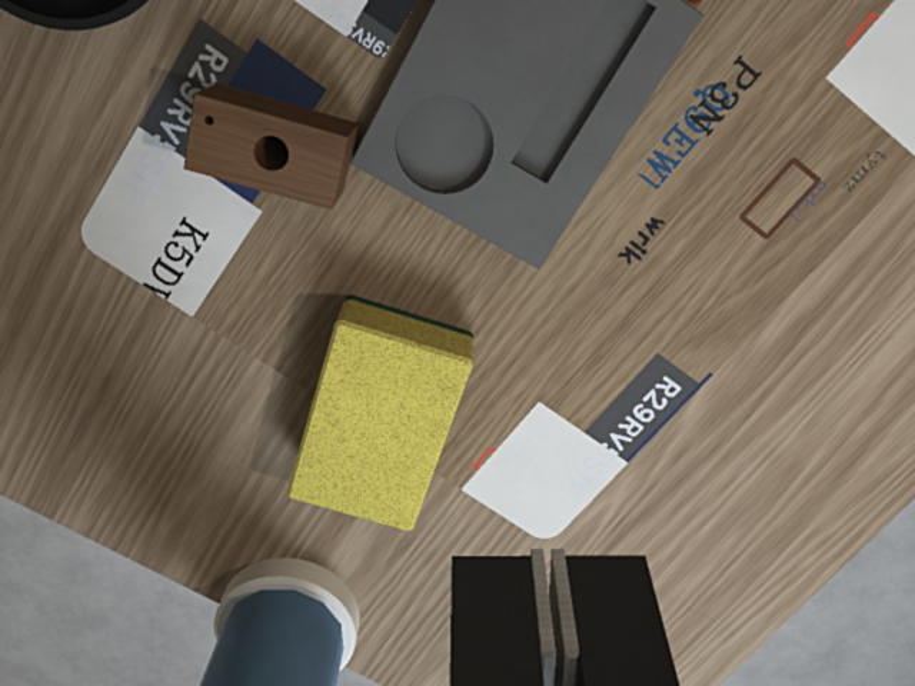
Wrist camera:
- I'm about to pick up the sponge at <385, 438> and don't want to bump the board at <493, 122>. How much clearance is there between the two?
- 5cm
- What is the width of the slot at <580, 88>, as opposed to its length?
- 2cm
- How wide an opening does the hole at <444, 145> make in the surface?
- 5cm
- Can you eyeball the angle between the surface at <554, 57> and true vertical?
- 90°
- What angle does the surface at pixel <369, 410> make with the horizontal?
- 0°
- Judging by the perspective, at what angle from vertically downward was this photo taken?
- 24°
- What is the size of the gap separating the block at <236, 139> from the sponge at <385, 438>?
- 6cm
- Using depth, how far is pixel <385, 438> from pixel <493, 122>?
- 17cm
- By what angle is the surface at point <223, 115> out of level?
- 0°
